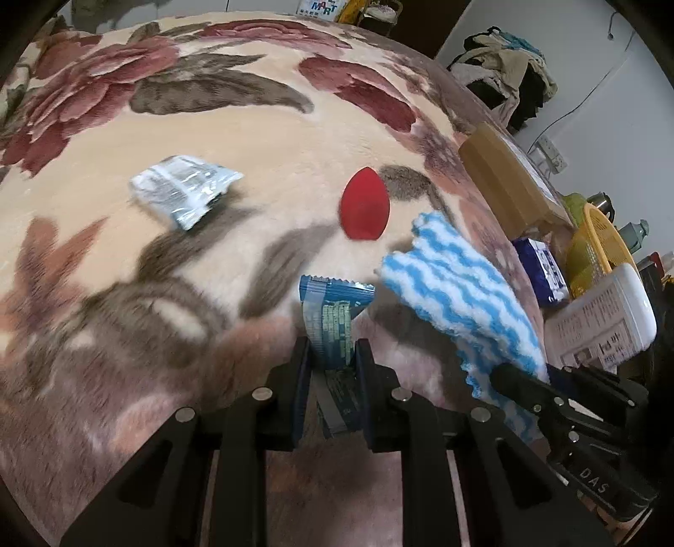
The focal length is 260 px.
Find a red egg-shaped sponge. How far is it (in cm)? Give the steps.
Position in the image: (363, 204)
Edge pixels: (339, 203), (389, 203)
Span in the image = 389 − 339 = 50 px
Real span ≈ 3.9 cm
Distance from the camera = focal length × real span / span in the image = 260 × 3.9 / 50 = 20.3 cm
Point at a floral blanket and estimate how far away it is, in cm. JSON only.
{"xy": [252, 126], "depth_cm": 21.7}
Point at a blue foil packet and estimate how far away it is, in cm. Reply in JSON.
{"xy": [331, 314], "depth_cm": 11.4}
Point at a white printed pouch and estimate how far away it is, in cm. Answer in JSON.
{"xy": [181, 188], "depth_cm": 13.6}
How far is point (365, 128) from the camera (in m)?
0.254
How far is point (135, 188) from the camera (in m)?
0.139
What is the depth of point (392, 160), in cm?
24.8
